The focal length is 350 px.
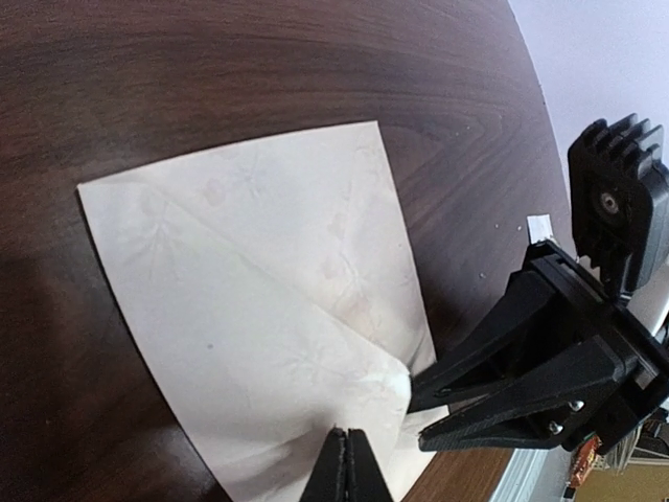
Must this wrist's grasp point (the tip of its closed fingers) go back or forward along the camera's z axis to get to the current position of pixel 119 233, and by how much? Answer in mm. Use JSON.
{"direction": "back", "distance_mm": 23}

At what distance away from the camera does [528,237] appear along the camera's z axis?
29.8 centimetres

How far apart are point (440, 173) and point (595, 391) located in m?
0.129

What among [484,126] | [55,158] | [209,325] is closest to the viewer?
[55,158]

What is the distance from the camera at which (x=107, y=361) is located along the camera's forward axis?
6.6 centimetres

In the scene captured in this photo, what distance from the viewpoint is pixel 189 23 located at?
8.2 cm

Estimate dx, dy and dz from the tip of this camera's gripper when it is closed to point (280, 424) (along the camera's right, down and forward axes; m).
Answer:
(-0.020, -0.003, 0.006)

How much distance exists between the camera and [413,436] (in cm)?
14.6

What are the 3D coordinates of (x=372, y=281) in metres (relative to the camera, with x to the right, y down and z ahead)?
(0.011, 0.007, 0.132)

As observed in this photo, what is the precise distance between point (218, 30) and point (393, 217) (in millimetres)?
97

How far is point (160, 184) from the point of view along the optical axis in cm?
7.8

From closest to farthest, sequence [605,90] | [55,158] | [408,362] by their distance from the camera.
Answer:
[55,158] < [408,362] < [605,90]

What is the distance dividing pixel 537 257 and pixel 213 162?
152 mm

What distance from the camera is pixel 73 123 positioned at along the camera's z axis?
0.062m

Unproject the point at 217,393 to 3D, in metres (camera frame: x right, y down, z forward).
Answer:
(-0.034, 0.035, 0.086)

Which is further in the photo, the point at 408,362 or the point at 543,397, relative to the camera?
the point at 408,362

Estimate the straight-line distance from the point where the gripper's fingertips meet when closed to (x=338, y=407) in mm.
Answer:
24

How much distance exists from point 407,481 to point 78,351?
0.148 meters

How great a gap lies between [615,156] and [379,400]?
11.7cm

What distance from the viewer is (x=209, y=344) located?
0.085m

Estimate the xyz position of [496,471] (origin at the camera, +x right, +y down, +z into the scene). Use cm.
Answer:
(12.2, 16.7, 22.9)

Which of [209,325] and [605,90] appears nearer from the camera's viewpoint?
[209,325]

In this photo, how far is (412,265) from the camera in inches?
5.93

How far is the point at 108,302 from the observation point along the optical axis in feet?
0.222

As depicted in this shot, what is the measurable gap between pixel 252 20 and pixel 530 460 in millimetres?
424

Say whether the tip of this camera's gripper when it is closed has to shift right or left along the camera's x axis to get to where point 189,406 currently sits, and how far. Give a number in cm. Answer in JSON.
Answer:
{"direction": "left", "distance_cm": 4.0}

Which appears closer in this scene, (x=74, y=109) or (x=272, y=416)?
(x=74, y=109)
